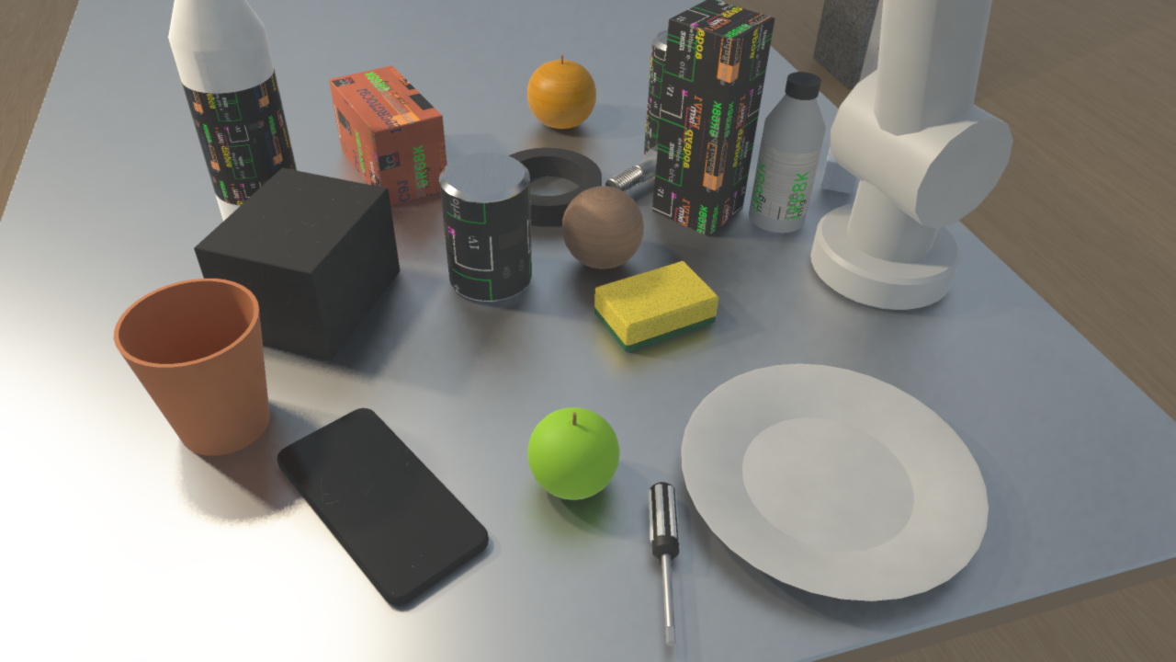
Guess how far the point at (1130, 188) is from the lens.
Options: 483.4cm | 328.9cm | 223.7cm | 152.2cm
Answer: 223.7cm
how far apart the can @ (487, 225) and the point at (650, 245)
Options: 41.6cm | 19.1cm | 4.0cm | 8.8cm
Answer: 19.1cm
In the actual world, the sponge @ (655, 305) is how far from the ball @ (603, 227)?
Options: 8.6cm | 3.7cm | 5.7cm
Answer: 8.6cm
